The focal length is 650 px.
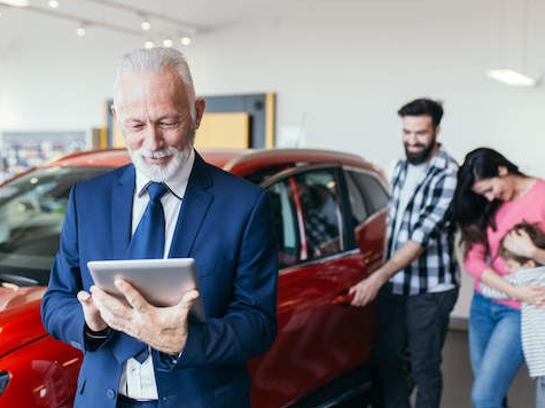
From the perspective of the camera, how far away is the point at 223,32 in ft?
32.6

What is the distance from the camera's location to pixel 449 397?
159 inches

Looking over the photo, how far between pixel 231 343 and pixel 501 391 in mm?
1580

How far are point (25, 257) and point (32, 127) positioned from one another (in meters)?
10.9

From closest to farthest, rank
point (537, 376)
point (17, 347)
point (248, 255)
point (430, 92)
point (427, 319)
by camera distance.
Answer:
point (248, 255), point (17, 347), point (537, 376), point (427, 319), point (430, 92)

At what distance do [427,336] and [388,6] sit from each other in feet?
20.5

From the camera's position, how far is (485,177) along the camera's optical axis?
8.22 ft

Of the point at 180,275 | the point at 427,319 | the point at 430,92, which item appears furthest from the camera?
the point at 430,92

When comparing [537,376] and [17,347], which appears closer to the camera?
[17,347]

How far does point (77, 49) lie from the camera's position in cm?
1163

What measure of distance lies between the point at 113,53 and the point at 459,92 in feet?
20.1

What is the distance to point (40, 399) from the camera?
1655 millimetres

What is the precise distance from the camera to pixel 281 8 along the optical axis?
9.26 metres

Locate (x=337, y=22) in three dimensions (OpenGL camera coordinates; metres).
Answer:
(0.87, 2.42, -8.75)

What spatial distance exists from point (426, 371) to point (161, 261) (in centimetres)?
207

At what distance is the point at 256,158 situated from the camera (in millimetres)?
2651

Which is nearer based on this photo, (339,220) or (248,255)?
(248,255)

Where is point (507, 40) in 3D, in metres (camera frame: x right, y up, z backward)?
(2.66, 1.85, -7.44)

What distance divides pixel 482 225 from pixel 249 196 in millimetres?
1478

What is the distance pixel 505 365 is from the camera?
248cm

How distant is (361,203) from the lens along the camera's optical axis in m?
3.33

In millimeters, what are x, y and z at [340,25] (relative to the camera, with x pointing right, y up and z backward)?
(900, 2374, -8733)

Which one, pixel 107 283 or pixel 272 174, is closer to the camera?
pixel 107 283
